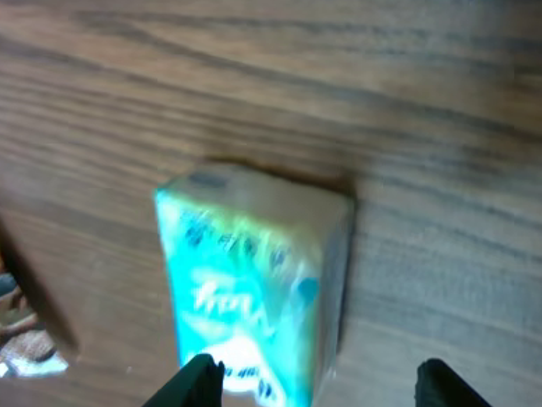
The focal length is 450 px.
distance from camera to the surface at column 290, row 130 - 128 millimetres
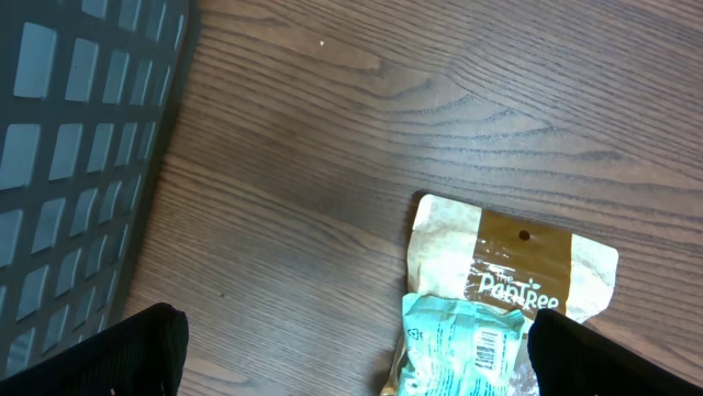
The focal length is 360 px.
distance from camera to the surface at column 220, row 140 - 273 millimetres
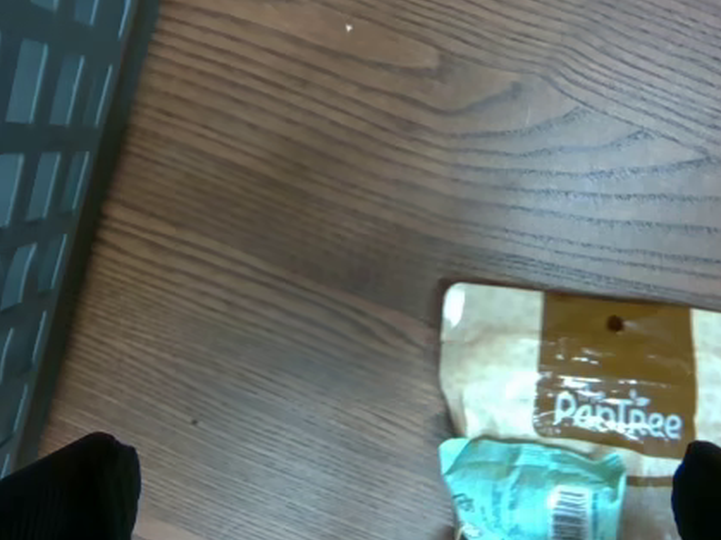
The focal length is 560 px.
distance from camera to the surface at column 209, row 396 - 298 millimetres
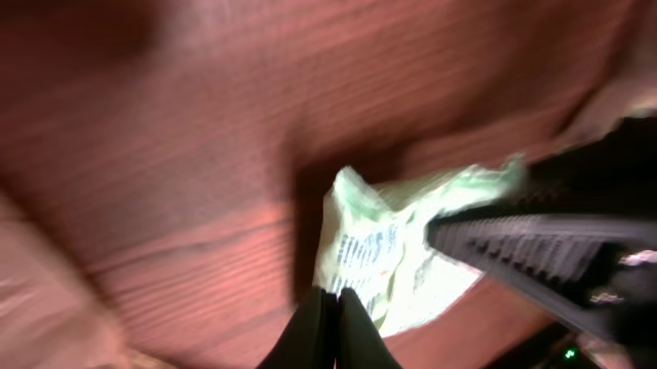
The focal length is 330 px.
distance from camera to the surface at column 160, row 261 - 148 millimetres
